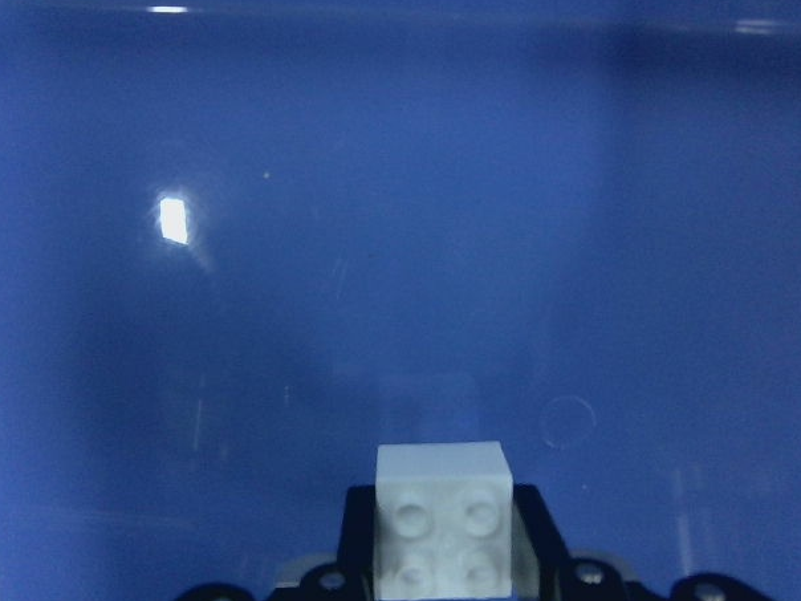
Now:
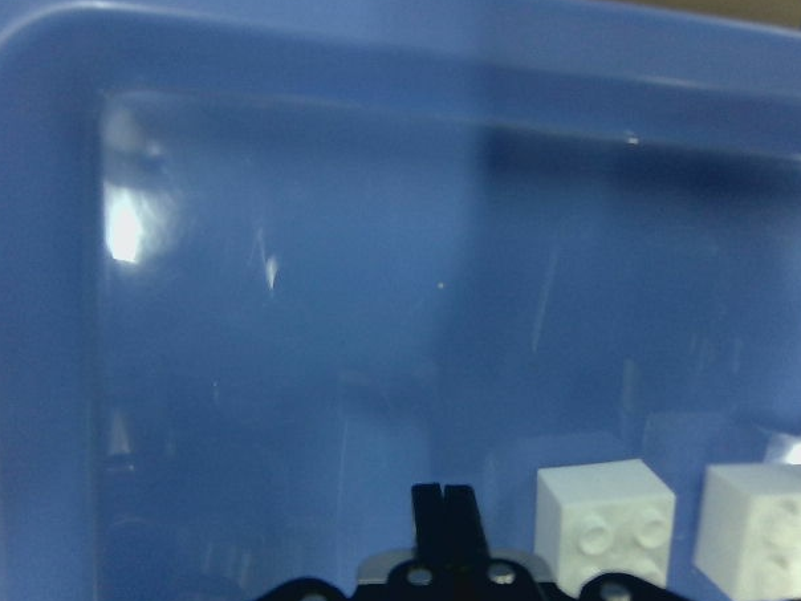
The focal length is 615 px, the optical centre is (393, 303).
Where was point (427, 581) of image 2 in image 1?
on the gripper
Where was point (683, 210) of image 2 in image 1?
[514, 86]
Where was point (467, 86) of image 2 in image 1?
out of view
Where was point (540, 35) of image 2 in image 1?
out of view
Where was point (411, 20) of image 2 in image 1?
out of view
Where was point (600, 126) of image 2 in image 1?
[409, 2]
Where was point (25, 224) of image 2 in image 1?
out of view
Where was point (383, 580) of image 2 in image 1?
on the gripper
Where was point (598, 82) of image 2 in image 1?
out of view
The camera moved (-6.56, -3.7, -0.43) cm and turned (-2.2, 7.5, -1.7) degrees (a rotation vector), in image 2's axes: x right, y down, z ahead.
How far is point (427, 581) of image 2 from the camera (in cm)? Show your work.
Same point in image 1: it moves with the camera, so can't triangulate
Estimated depth ≈ 11.1 cm
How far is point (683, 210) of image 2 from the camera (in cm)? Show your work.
Same point in image 1: (514, 86)
Lens distortion: small
With the camera's turn undone = (514, 86) rotated by (2.2, -7.5, 1.7) degrees = (440, 66)
Shift in x = 440 - 683 = -243 px
Pixels from centre = 440 - 393 = 47 px
Depth = (focal length × move right - pixels from centre × move ahead) / shift = (615 × (-6.56) - 47 × (-0.43)) / (-243) = (-4034.4 - (-20.21)) / (-243) = -4014.19 / (-243) = 16.5 cm
